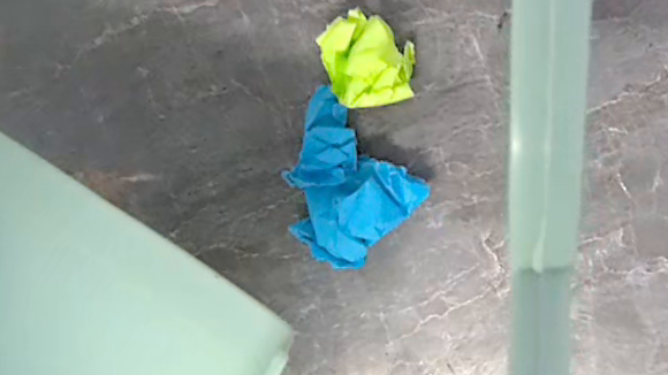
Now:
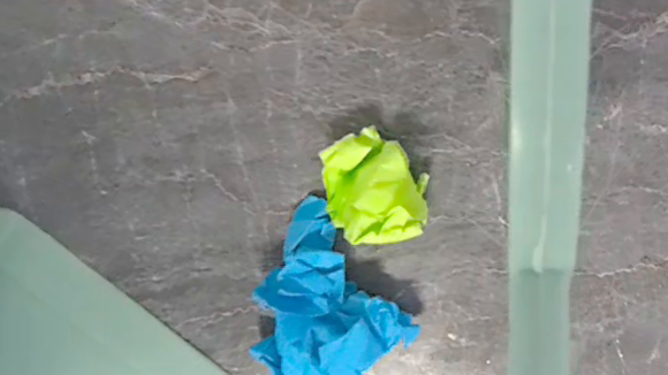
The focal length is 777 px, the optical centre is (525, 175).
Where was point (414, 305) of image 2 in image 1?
[424, 170]
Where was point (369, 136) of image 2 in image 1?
[355, 16]
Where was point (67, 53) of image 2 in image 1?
[117, 4]
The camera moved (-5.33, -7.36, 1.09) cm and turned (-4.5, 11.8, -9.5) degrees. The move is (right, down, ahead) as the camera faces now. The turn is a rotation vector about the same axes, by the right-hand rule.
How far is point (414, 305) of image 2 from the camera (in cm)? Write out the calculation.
Match in image 1: (424, 170)
Lens distortion: small, but non-square pixels can throw off triangulation
Depth by eye ≈ 25.6 cm
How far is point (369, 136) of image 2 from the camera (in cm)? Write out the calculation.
Match in image 1: (355, 16)
Lens distortion: small, but non-square pixels can throw off triangulation
Depth by eye ≈ 23.5 cm
